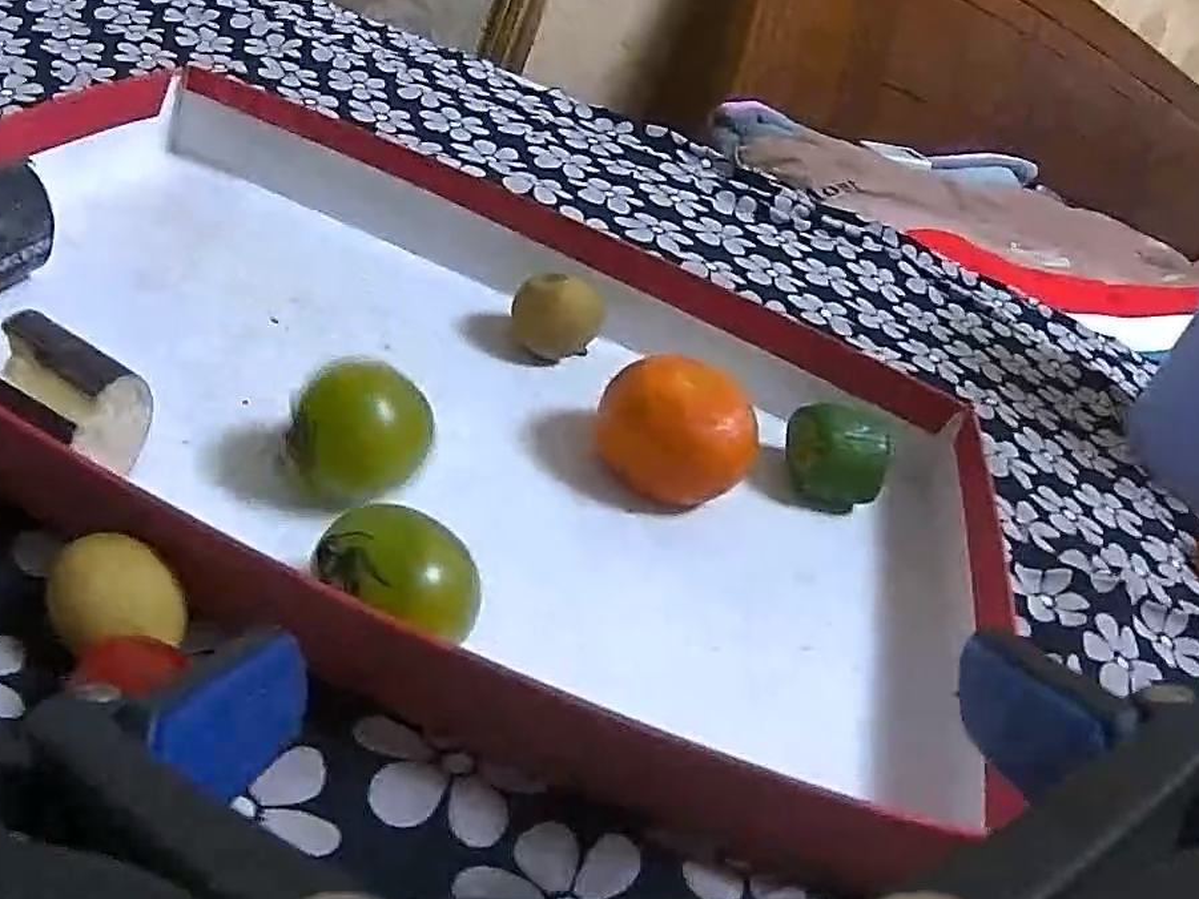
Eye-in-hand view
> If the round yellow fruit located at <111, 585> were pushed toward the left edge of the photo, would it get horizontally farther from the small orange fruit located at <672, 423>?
Yes
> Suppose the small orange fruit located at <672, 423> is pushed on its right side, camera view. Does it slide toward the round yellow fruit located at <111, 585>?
Yes
